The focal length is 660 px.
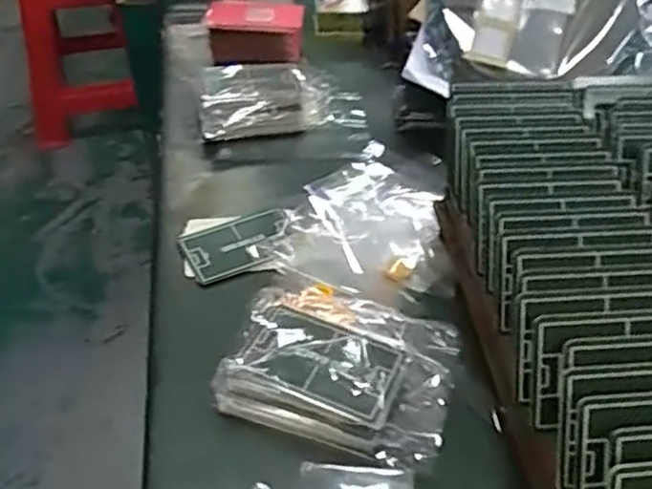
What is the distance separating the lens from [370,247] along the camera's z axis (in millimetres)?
465

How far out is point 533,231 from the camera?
32.9 centimetres

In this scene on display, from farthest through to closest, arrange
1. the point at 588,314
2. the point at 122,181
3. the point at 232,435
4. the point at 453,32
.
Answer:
the point at 122,181
the point at 453,32
the point at 232,435
the point at 588,314

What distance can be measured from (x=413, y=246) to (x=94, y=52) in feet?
6.854

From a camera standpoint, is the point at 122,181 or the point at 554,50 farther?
the point at 122,181

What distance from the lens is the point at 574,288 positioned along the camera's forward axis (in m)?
0.300

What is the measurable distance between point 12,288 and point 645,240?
1460 millimetres

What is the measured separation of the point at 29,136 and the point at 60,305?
0.833 meters

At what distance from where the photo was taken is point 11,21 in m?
2.561

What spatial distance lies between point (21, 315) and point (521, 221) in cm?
136.3

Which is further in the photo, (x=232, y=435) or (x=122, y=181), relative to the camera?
(x=122, y=181)

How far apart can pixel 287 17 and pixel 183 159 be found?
0.198 m

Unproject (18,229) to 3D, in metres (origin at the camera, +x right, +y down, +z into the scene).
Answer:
(-0.781, -0.038, 1.668)

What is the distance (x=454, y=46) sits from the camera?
612mm

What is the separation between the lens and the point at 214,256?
0.471 meters

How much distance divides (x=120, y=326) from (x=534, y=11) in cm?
108.9

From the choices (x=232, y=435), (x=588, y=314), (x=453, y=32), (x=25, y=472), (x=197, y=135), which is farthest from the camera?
(x=25, y=472)

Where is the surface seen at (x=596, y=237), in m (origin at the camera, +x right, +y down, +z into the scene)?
(0.134, -0.004, 0.325)

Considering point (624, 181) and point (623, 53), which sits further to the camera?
point (623, 53)

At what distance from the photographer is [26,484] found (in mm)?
1149

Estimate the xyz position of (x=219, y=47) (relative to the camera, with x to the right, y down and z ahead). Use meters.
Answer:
(-0.108, -0.200, 0.666)

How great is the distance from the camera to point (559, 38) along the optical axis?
58.0 centimetres

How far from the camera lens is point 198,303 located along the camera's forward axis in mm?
432
